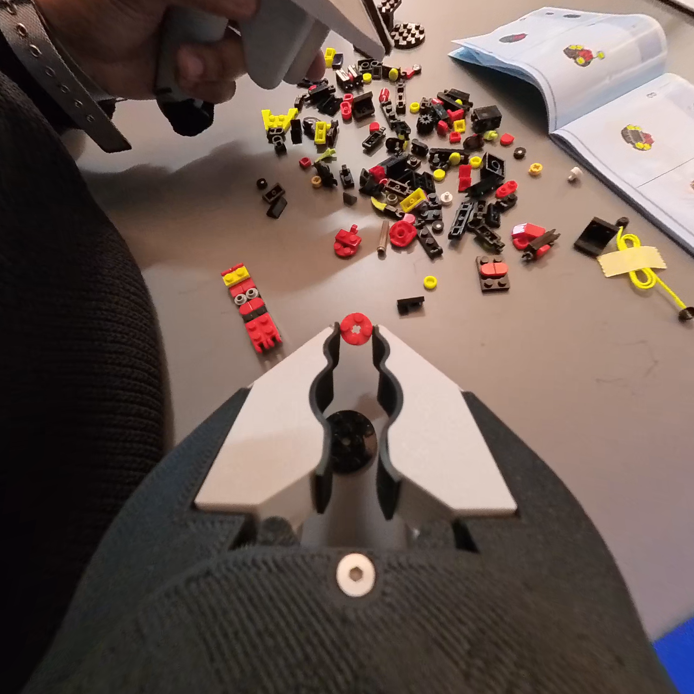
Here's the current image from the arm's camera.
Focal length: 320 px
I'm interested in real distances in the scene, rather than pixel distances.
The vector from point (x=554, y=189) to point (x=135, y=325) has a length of twenty-eight centimetres.
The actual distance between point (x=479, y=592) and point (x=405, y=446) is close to three centimetres.
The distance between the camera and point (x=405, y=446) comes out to eight centimetres.
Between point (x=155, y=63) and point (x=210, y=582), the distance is thirty centimetres.
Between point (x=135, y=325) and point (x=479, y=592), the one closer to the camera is point (x=479, y=592).
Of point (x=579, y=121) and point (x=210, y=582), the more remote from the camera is point (x=579, y=121).
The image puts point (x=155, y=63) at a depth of twenty-two centimetres.
